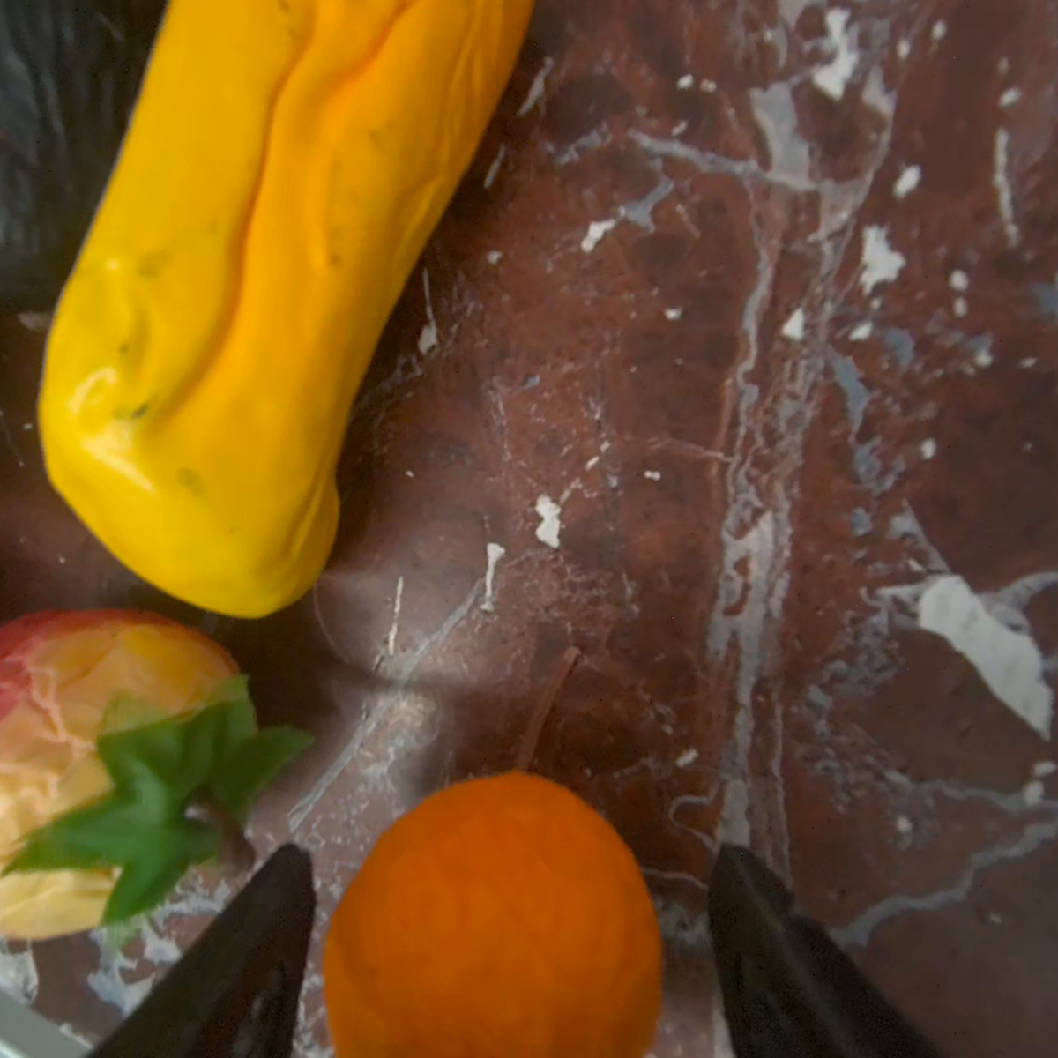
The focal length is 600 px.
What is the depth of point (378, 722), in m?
0.122
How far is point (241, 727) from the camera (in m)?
0.105
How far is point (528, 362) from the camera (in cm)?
11.2
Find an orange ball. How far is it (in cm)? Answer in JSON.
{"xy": [494, 938], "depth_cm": 7.7}
